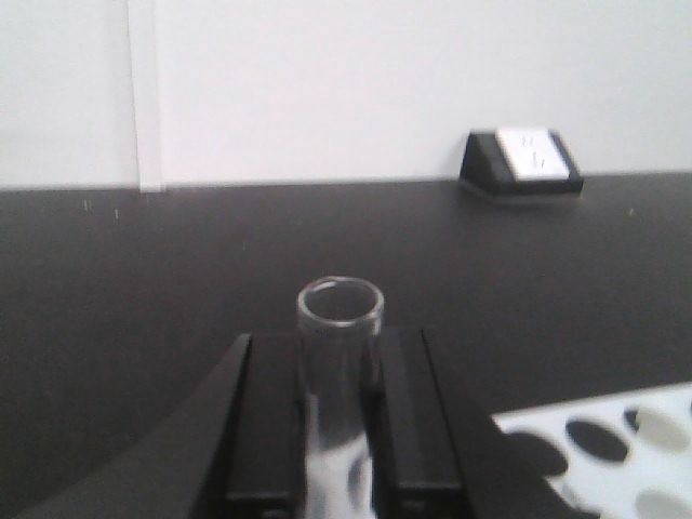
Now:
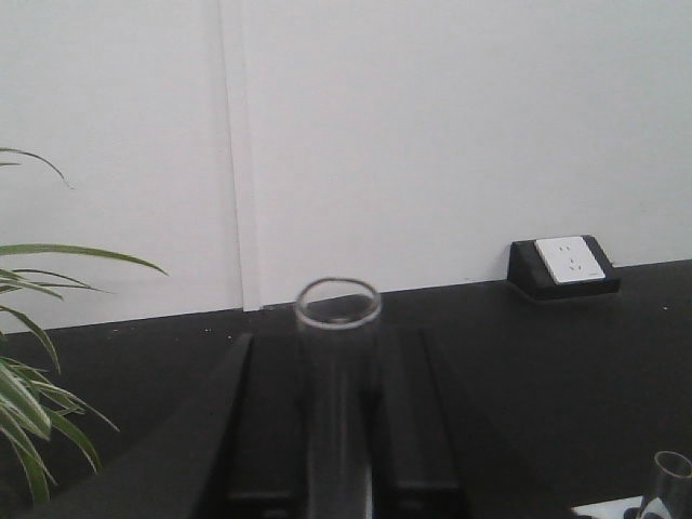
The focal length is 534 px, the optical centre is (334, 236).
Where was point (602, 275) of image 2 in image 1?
[566, 175]
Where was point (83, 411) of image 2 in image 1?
out of view
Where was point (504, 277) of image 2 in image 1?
[457, 172]
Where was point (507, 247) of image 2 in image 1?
[464, 136]
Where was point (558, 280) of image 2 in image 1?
[519, 178]
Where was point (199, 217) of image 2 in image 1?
[75, 55]
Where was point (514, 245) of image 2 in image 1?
[471, 135]
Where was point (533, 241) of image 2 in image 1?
[494, 131]
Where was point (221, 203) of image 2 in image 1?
[106, 38]
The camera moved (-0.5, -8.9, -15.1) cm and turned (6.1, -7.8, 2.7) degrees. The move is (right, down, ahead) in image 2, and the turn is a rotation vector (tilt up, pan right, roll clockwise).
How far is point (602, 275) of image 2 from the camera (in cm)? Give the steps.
Same point in image 1: (566, 175)
Lens distortion: small
Without the rotation = (566, 175) rotated by (-6.1, 7.8, -2.7) degrees = (654, 217)
Disparity in y = 217 - 275 = -58 px
Pixels from centre = 217 - 236 = -19 px
Depth = (focal length × move down - pixels from centre × move ahead) / disparity = (534 × (-8.9) - (-19) × (-15.1)) / (-58) = (-4752.6 - 286.9) / (-58) = -5039.5 / (-58) = 86.9 cm
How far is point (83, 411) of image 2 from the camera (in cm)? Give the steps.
Same point in image 1: out of view, so can't triangulate
Estimated depth ≈ 58.6 cm
